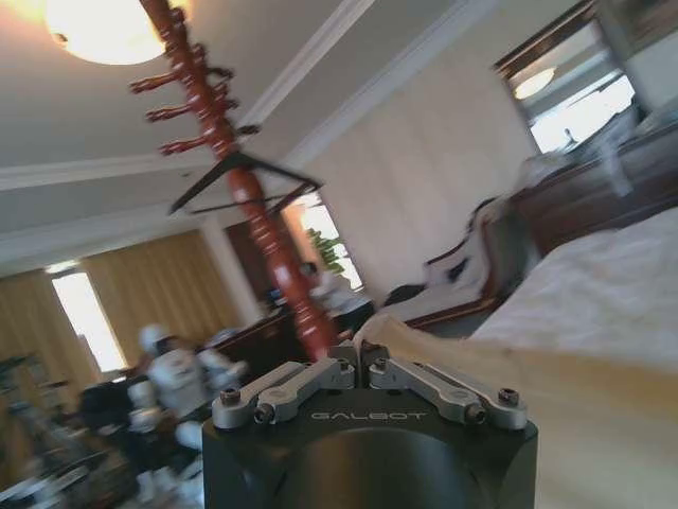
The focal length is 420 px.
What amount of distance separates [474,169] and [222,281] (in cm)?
354.3

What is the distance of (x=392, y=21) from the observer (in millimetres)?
3214

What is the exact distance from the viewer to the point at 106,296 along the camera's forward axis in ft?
15.672

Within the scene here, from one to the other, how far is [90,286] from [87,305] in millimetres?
222

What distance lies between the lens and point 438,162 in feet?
12.881

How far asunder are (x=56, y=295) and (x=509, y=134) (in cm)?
477.8

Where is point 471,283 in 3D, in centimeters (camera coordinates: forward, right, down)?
(326.2, 108.4, 20.4)

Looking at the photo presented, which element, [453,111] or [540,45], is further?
[453,111]

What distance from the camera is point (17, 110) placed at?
8.183ft

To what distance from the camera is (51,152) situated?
303.2cm

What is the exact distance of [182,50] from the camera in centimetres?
100.3

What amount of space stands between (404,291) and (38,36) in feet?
11.483

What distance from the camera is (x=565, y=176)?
9.268 ft

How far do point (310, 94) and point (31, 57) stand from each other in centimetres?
218.1

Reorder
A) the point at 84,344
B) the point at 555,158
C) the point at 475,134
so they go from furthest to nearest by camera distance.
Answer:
the point at 84,344
the point at 475,134
the point at 555,158

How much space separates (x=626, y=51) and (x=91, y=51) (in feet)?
10.626

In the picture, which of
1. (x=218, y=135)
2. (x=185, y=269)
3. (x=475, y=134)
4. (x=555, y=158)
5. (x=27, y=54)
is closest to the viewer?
(x=218, y=135)

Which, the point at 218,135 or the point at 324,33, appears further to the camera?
the point at 324,33

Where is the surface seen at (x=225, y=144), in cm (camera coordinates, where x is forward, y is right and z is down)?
(100.5, -26.4, -27.4)

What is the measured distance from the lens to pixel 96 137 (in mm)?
3138

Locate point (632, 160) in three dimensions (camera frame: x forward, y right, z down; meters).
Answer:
(2.559, 1.862, -0.606)

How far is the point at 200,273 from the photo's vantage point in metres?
5.582

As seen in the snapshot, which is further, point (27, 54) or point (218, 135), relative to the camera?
point (27, 54)
